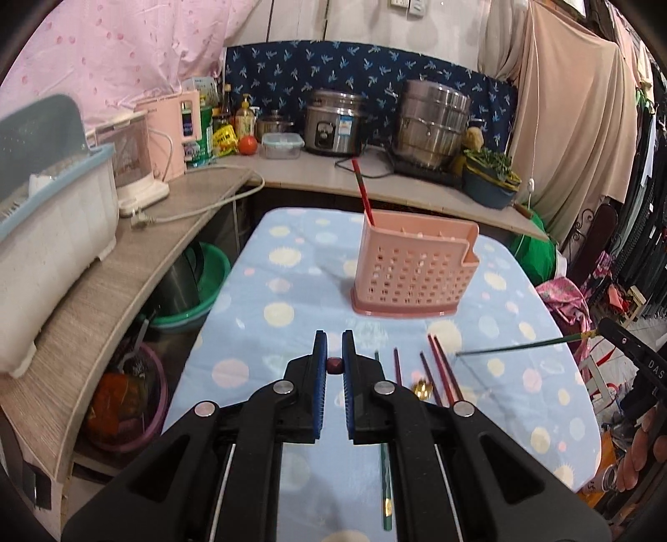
Q: Tell me how far it is between the spot at x=255, y=412 and the spotty blue tablecloth at x=259, y=292. A rough figure will do. Tell me briefly.
A: 356 mm or so.
Q: Tell me how far it is between the spot at x=337, y=322 and the little gold spoon at x=423, y=389. A rough figure will do. Tell me briefly.
A: 157 mm or so.
Q: Tell me how far it is between the spot at x=311, y=178 and the pink basket at x=413, y=267. A rough figure will do. Tell me briefly.
A: 499 mm or so.
Q: Tell me how far it is between the spot at x=333, y=407 and the green chopstick at x=517, y=347. A rough figure will do. Tell me briefly.
A: 329 mm or so.
Q: Tell me how far it is between the spot at x=208, y=270 and the spot at x=320, y=140. A rough figure will do. Tell me briefly.
A: 606 mm or so.
Q: How far does the spotty blue tablecloth at x=259, y=292 lie from the point of view of this shot? A rough figure will do. Tell me briefly.
A: 402 mm or so.
Q: what depth is the little gold spoon at x=423, y=389 at
A rough figure will do. Tell me briefly.
A: Depth: 287 mm.
